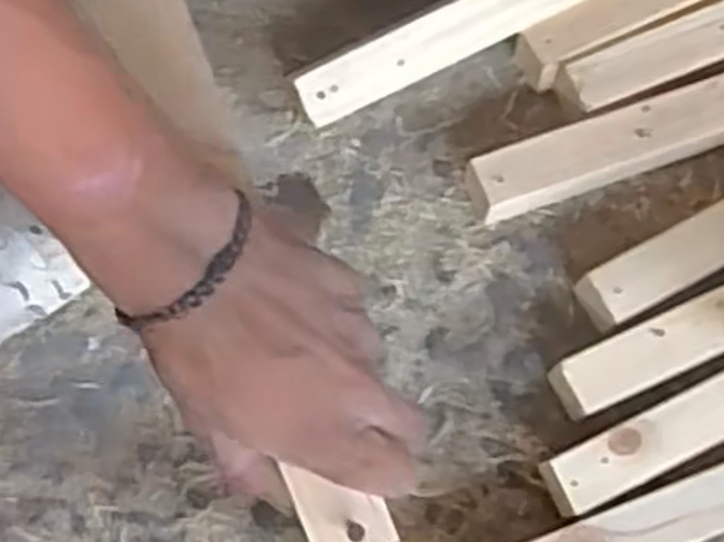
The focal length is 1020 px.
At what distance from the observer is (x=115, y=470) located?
62.1 cm

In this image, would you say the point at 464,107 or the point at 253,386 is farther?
the point at 464,107

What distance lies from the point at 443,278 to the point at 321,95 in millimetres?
143

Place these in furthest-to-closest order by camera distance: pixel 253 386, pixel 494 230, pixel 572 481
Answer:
1. pixel 494 230
2. pixel 572 481
3. pixel 253 386

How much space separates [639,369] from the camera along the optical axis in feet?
2.039

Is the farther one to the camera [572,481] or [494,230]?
[494,230]

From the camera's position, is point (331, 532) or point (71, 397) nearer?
point (331, 532)

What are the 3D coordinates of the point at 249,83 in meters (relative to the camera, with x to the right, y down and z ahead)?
(-0.077, -0.127, 0.701)

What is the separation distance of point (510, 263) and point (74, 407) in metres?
0.294

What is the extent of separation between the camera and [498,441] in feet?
2.096

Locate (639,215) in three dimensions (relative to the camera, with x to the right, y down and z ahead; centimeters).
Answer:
(18.4, -3.6, 68.8)

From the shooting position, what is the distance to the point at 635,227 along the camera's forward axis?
68.6cm

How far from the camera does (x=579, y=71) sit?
26.81 inches

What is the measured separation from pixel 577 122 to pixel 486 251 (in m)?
0.099

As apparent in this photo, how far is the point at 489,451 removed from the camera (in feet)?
2.087

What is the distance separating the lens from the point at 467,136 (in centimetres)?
69.8

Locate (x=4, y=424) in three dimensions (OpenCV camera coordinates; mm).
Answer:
(-223, 96, 625)

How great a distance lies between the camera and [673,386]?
619 mm

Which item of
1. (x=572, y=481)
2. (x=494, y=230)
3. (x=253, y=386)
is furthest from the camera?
(x=494, y=230)

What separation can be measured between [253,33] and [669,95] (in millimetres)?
282

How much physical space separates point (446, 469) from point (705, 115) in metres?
0.284

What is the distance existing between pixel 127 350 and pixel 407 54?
262 millimetres

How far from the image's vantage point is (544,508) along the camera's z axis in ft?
2.042
